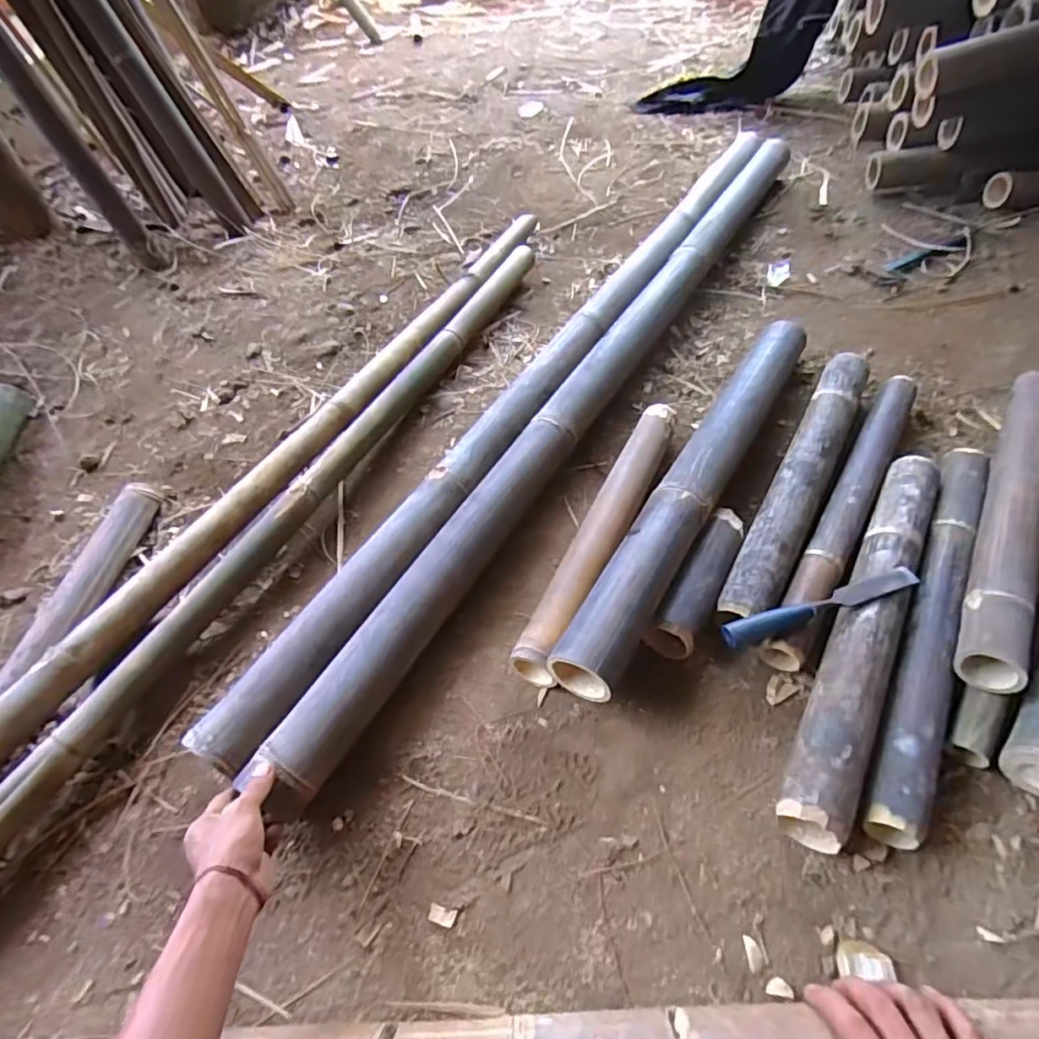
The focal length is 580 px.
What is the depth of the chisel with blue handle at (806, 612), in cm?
65.7
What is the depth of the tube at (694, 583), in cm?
71.0
